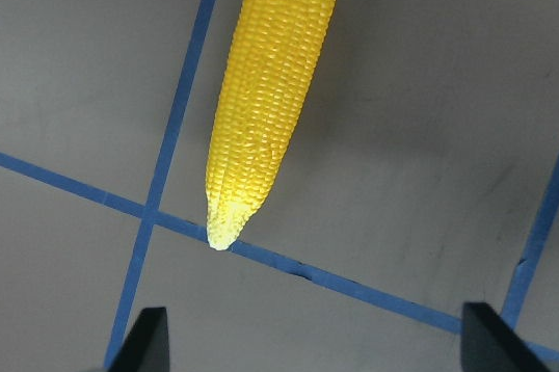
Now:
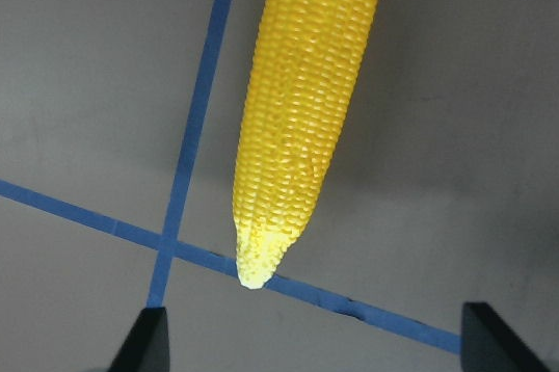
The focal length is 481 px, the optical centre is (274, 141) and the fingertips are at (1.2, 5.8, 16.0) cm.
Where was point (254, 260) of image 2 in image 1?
[220, 225]
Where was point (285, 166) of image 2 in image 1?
[248, 149]
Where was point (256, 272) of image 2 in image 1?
[222, 236]
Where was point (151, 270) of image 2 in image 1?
[134, 236]
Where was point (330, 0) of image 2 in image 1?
[290, 18]
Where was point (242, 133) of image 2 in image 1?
[215, 121]
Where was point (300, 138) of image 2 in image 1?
[261, 127]
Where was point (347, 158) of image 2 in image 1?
[302, 144]
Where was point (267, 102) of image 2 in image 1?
[236, 97]
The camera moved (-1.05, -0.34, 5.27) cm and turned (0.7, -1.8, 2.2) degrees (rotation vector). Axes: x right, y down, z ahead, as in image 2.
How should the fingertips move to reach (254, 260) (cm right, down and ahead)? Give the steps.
Match in image 1: (220, 225)
Lens distortion: small
Without the rotation = (220, 225) rotated by (-0.7, 1.8, -2.2) degrees = (239, 233)
Shift in y = 233 - 260 = -27 px
Pixels from centre = 233 - 141 = 92 px
Depth = (focal length * move down - pixels from centre * move ahead) / shift = (481 * (-0.34) - 92 * 5.27) / (-27) = (-163.54 - 484.84) / (-27) = -648.38 / (-27) = 24.0 cm
Right of the camera = (x - centre x) * depth / focal length = (254 - 274) * 24.0 / 481 = -1.0 cm
Down from the camera = (y - centre y) * depth / focal length = (260 - 141) * 24.0 / 481 = 5.9 cm
From the fingertips = (right, down, depth) - fingertips = (-1.0, 5.9, 24.0) - (1.2, 5.8, 16.0) = (-2.2, 0.1, 8.0) cm
If I closed now, would that point be between the fingertips? no
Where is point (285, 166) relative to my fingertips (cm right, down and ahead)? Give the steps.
Match in image 1: (248, 149)
Lens distortion: small
Without the rotation = (248, 149) rotated by (-0.7, 1.8, -2.2) degrees = (264, 156)
Shift in x = 264 - 285 = -21 px
Pixels from centre = 264 - 274 = -10 px
Depth = (focal length * move right - pixels from centre * move ahead) / shift = (481 * (-1.05) - (-10) * 5.27) / (-21) = (-505.05 - (-52.7)) / (-21) = -452.35 / (-21) = 21.5 cm
Right of the camera = (x - centre x) * depth / focal length = (285 - 274) * 21.5 / 481 = 0.5 cm
Down from the camera = (y - centre y) * depth / focal length = (166 - 141) * 21.5 / 481 = 1.1 cm
From the fingertips = (right, down, depth) - fingertips = (0.5, 1.1, 21.5) - (1.2, 5.8, 16.0) = (-0.7, -4.7, 5.5) cm
If I closed now, would that point be between the fingertips? no
